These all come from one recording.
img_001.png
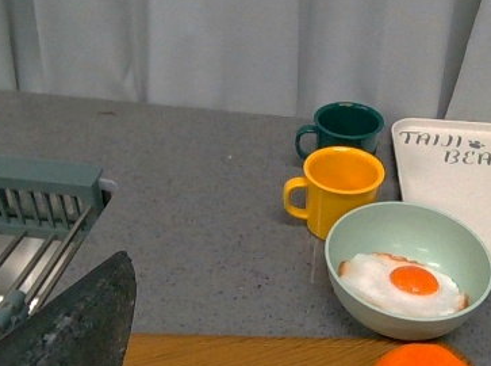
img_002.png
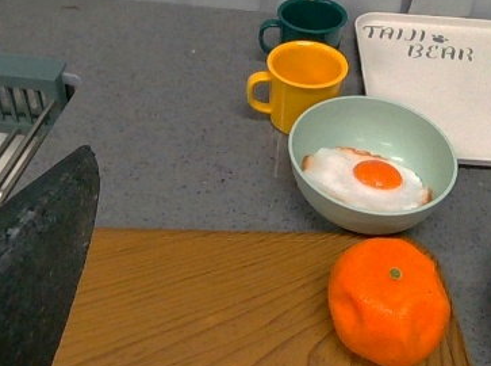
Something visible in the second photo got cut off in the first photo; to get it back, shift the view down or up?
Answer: down
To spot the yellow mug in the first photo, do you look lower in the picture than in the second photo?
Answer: yes
